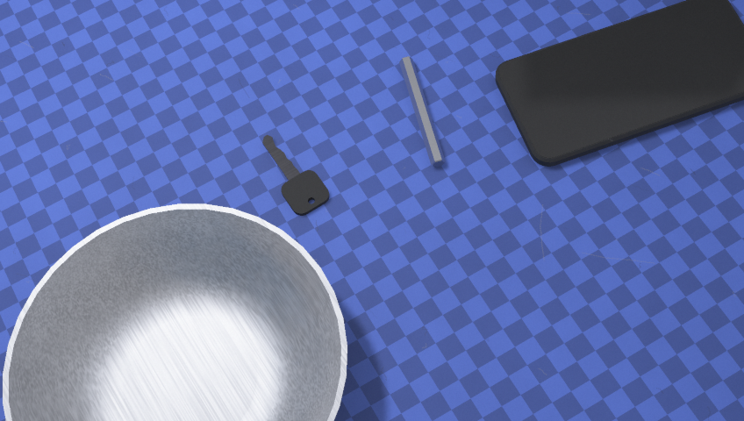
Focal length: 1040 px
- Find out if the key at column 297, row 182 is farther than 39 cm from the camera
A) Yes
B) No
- A) Yes
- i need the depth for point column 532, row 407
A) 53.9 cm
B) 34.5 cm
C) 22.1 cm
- A) 53.9 cm
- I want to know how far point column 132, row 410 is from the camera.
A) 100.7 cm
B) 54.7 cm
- B) 54.7 cm
